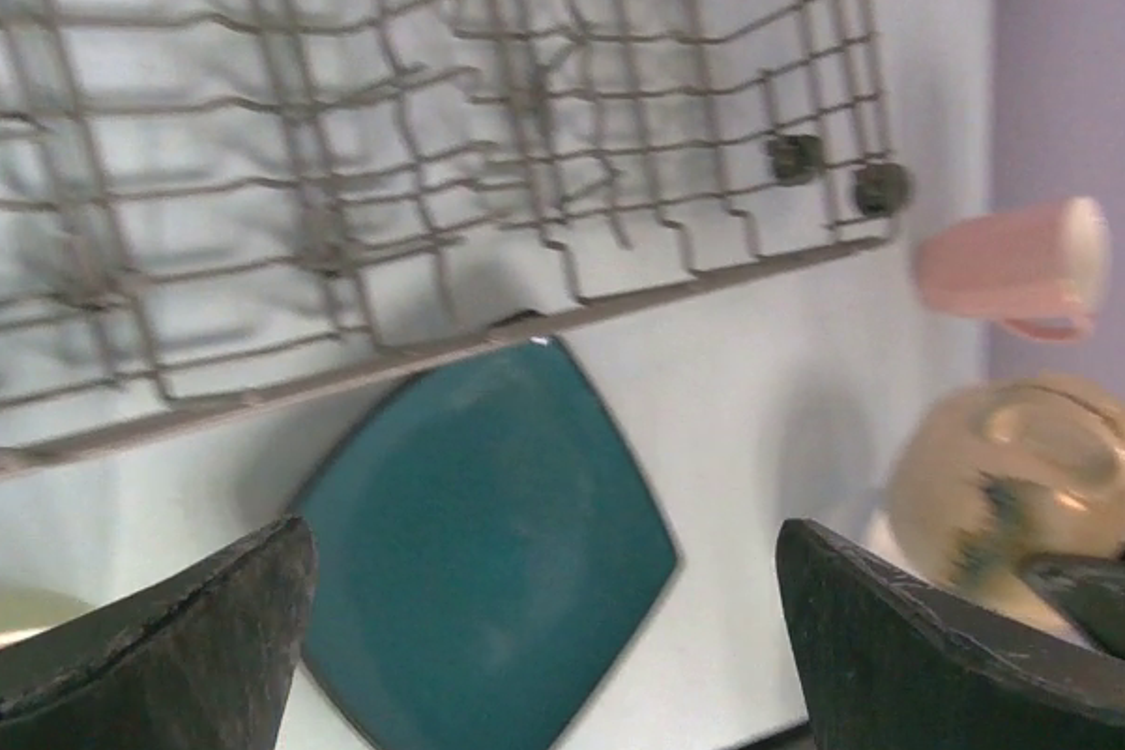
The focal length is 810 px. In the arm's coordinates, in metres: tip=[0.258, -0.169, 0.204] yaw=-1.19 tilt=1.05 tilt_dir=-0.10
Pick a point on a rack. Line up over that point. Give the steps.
Rack: at (145, 214)
Spot straight below the gripper: (208, 484)
Gap right in the picture ≈ -0.023 m
Gap up in the picture ≈ 0.096 m
Picture right, in the arm's axes = (cos(yaw), sin(yaw)) = (cos(-1.19), sin(-1.19)) = (0.372, -0.928)
Picture up, in the arm's axes = (-sin(yaw), cos(yaw)) = (0.928, 0.372)
Move = gap right × picture right + gap up × picture up = -0.023 × (0.372, -0.928) + 0.096 × (0.928, 0.372) = (0.081, 0.057) m
Target = tip + move = (0.258, -0.169) + (0.081, 0.057) = (0.339, -0.112) m
Distance to move = √(0.081² + 0.057²) = 0.099 m
Lined up before the move (within 0.02 m)? 0.099 ≥ 0.02, so no
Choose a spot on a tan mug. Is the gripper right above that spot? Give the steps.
Tan mug: at (1032, 464)
Spot straight below the gripper: (208, 484)
Gap right in the picture ≈ 0.247 m
Gap up in the picture ≈ 0.007 m
Picture right, in the arm's axes = (cos(yaw), sin(yaw)) = (cos(-1.19), sin(-1.19)) = (0.372, -0.928)
Picture up, in the arm's axes = (-sin(yaw), cos(yaw)) = (0.928, 0.372)
Move = gap right × picture right + gap up × picture up = 0.247 × (0.372, -0.928) + 0.007 × (0.928, 0.372) = (0.098, -0.227) m
Target = tip + move = (0.258, -0.169) + (0.098, -0.227) = (0.356, -0.396) m
Distance to move = √(0.098² + (-0.227)²) = 0.247 m
Lined up (within 0.02 m)? 0.247 ≥ 0.02, so no
